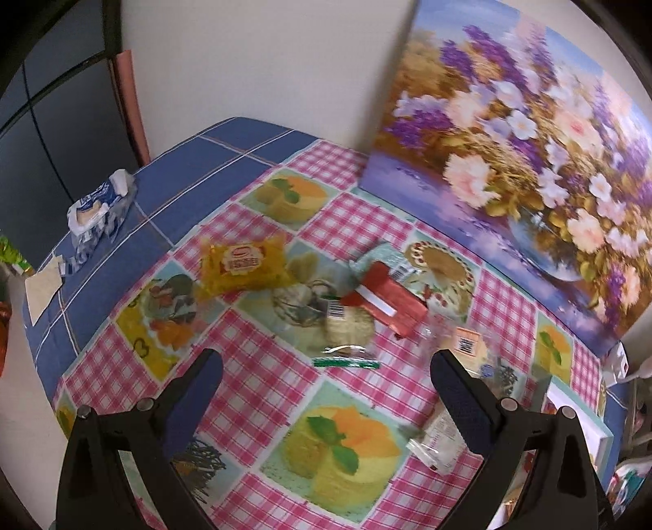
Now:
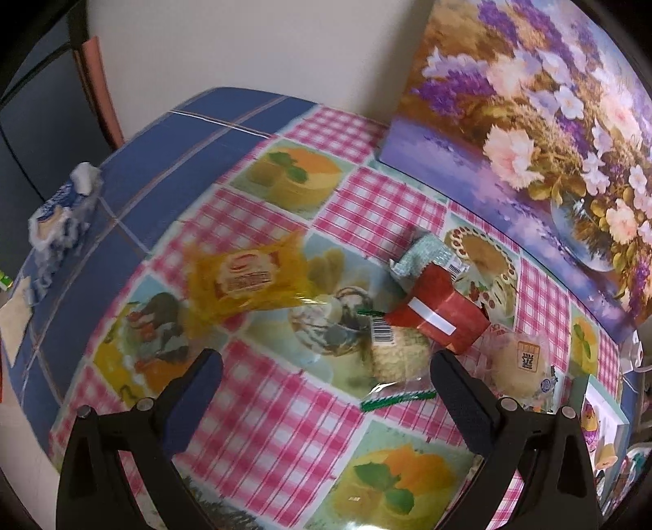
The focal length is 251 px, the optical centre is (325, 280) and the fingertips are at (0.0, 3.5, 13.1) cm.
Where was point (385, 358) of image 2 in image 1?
[336, 328]
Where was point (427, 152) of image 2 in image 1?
[398, 180]
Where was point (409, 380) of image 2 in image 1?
[354, 348]
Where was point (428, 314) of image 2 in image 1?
[372, 298]
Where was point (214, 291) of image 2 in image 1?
[219, 269]
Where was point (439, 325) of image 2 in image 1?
[381, 308]
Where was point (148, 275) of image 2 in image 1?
[171, 262]
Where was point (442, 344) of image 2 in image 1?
[385, 324]
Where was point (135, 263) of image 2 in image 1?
[162, 253]
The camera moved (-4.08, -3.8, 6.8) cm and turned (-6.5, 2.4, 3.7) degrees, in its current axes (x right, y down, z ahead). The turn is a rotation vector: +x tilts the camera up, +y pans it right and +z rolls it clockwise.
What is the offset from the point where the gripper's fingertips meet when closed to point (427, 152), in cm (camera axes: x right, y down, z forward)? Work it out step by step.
Match in image 1: (398, 180)
Lens distortion: too large to triangulate
Depth by eye ≈ 25.8 cm
Right of the camera ≈ 12.5 cm
Down from the camera ≈ -15.5 cm
From the fingertips = (right, down, depth) - fingertips = (12.5, -15.5, 25.8) - (0.0, 3.5, 13.1) = (12.5, -19.0, 12.7) cm
Between the fingers? no
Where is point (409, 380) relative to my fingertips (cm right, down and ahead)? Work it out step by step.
Match in image 1: (354, 348)
Lens distortion: too large to triangulate
Depth by eye ≈ 16.6 cm
Right of the camera ≈ 6.2 cm
Down from the camera ≈ 7.4 cm
From the fingertips = (right, down, depth) - fingertips = (6.2, 7.4, 16.6) - (0.0, 3.5, 13.1) = (6.2, 3.9, 3.5) cm
Between the fingers? no
